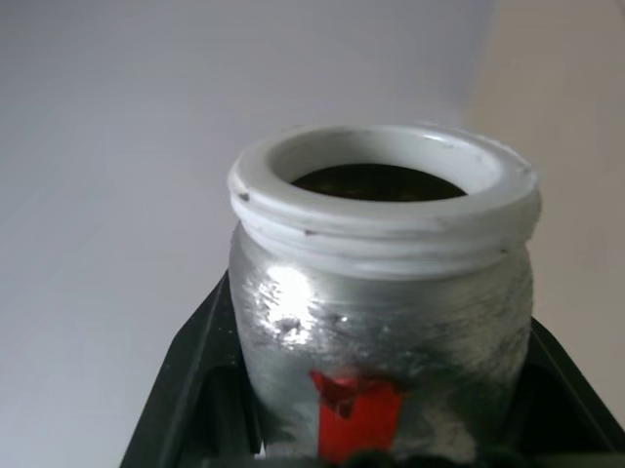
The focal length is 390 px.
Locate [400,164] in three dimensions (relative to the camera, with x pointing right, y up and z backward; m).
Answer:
(0.016, 0.013, -0.068)

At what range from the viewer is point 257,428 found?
0.216 ft

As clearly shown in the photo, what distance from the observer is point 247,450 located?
0.066 metres

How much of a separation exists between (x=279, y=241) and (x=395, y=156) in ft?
0.091

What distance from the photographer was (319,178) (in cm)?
6.9

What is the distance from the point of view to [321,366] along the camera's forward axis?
0.181ft

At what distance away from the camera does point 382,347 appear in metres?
0.054

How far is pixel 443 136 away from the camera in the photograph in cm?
6.3

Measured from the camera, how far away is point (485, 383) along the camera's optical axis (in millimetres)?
60

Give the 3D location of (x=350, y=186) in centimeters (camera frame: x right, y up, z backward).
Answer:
(0.7, 0.9, -7.1)

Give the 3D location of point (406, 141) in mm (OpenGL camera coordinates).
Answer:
(16, 16, -66)

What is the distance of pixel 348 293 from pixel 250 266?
0.051ft

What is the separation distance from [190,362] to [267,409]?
1.4 cm

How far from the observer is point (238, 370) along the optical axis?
0.198 feet

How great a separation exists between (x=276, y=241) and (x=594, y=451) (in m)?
0.056

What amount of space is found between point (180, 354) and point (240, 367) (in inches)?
0.41

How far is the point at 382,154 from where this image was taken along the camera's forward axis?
0.068 m

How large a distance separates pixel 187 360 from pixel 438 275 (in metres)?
0.040
